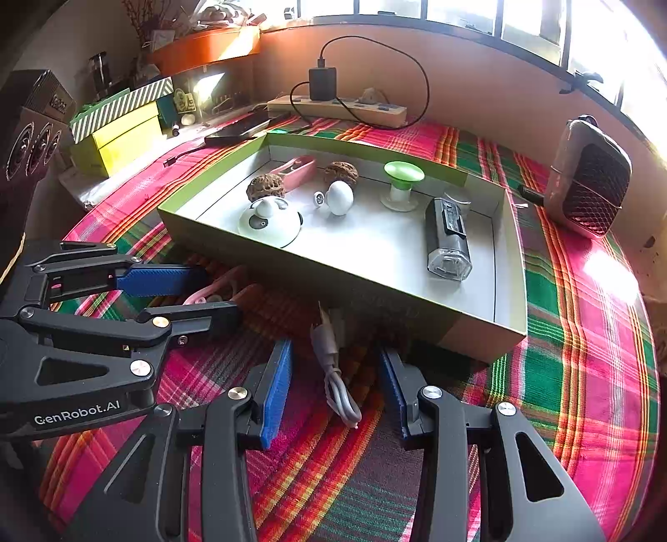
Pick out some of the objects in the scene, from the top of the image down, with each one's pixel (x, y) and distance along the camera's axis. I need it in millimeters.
black power adapter: [322, 79], 352 mm
white power strip: [387, 115], 339 mm
green suction cup toy: [403, 175], 180 mm
white dome-shaped object: [339, 196], 178 mm
white dome-shaped object: [271, 220], 163 mm
green white shallow box: [370, 260], 166 mm
white cable: [324, 342], 116 mm

